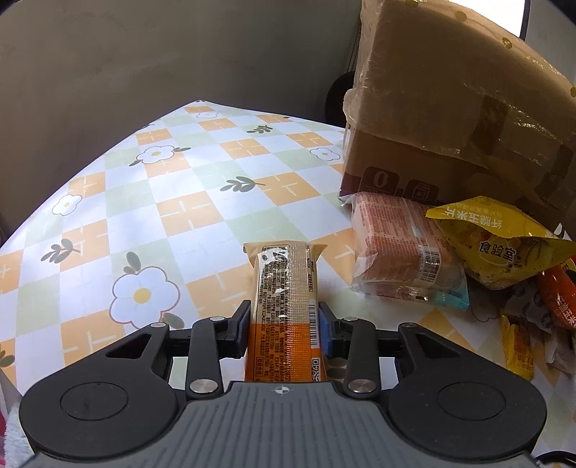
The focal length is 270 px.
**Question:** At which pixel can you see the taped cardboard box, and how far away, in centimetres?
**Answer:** (449, 119), 18.1 centimeters

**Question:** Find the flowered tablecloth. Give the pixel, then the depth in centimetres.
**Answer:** (180, 216), 24.3 centimeters

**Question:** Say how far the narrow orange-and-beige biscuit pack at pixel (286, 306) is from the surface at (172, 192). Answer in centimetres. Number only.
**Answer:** 20.3

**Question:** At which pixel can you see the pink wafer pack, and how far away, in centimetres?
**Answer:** (403, 256), 17.7 centimeters

